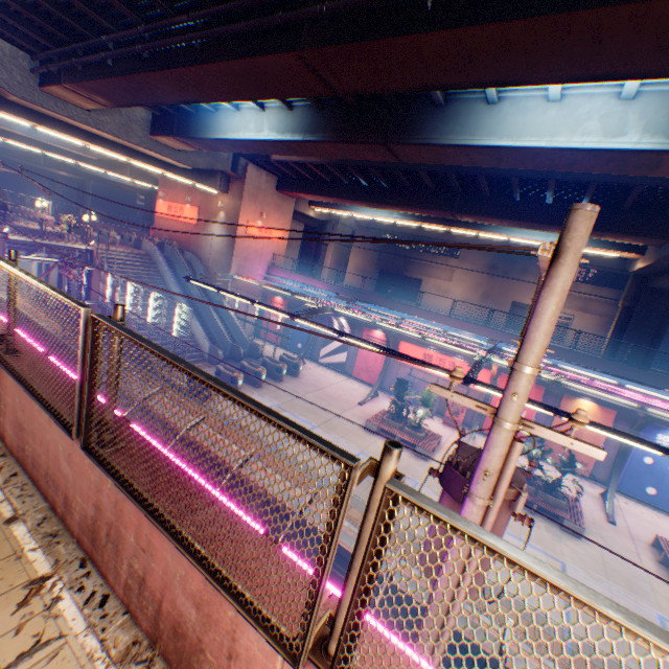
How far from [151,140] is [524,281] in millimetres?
38627

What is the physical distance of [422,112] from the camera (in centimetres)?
1214

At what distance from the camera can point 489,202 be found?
2119cm

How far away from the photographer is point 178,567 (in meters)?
2.26

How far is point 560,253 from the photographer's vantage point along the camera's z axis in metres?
2.75

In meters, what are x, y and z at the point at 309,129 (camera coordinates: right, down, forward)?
(-1.08, -9.04, 14.73)

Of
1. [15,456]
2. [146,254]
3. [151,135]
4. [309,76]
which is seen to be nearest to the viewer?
[15,456]

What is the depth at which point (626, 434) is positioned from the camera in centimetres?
838

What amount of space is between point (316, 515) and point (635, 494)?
18.8 meters

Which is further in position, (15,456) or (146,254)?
(146,254)

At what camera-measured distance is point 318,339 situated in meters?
29.7

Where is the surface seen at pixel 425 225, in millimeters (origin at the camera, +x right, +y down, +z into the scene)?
(8041, -9603, 29406)

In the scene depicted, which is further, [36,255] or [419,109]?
[36,255]

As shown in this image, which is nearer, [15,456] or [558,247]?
[558,247]

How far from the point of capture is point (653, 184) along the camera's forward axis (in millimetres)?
14664

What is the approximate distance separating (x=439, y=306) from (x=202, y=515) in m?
44.6

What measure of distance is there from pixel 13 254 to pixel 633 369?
2532cm

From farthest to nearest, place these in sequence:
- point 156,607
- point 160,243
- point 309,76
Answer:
point 160,243 → point 309,76 → point 156,607

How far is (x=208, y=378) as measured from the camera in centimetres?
189

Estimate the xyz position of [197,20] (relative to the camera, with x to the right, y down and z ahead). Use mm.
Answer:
(-4023, -9193, 9789)

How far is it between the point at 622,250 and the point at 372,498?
28.5 metres

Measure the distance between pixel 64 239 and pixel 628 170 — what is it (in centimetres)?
3001

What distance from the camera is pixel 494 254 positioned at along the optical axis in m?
40.4
